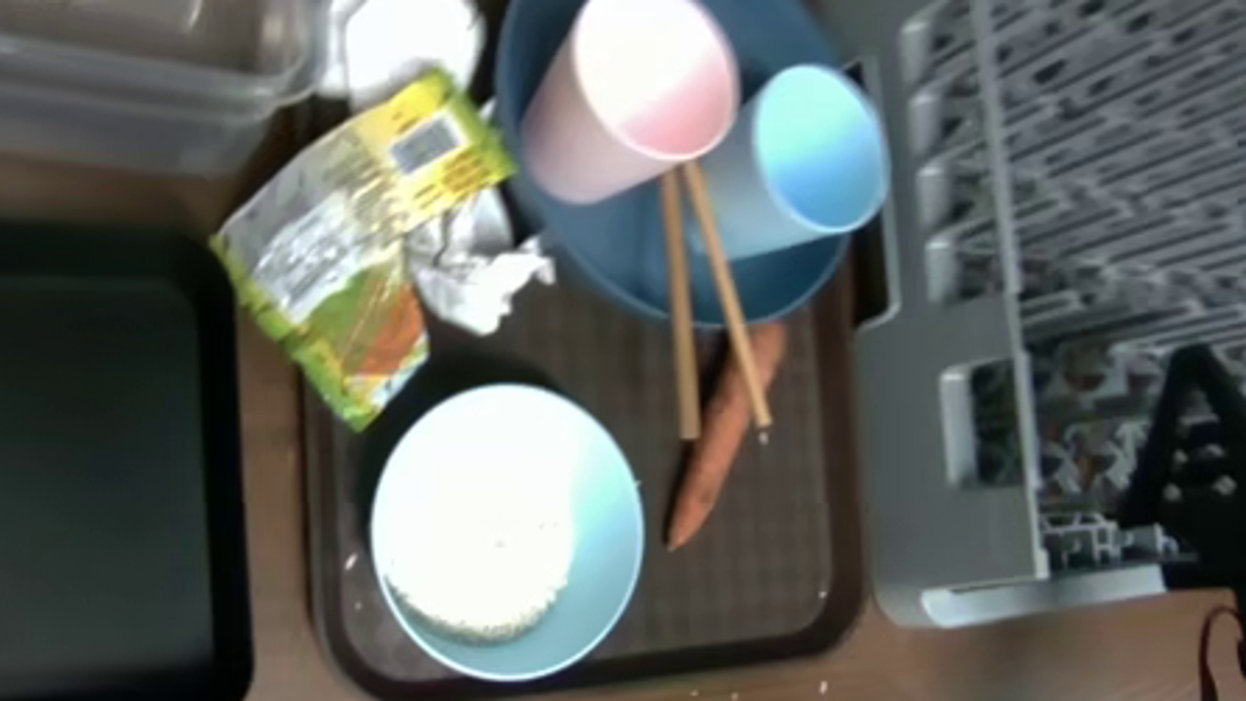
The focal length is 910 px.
Operator: In terms of width, is the light-blue bowl near [507, 425] smaller than 2.8 in? Reply YES or NO.
Robot: NO
Operator: To bring the light-blue bowl near [507, 425] to the carrot, should the robot move it toward the left or the right side of the image?
Robot: right
Operator: The pinkish-white cup won't move. To reach it, does the light-blue bowl near [507, 425] go up or down in the image?
Robot: up
Operator: From the carrot near [730, 403] to the pinkish-white cup near [638, 96]: what is the 3D move in camera-relative left/right, up/down and forward/back? Use inches.
Robot: left by 2.1 in, then up by 5.0 in, then back by 2.3 in
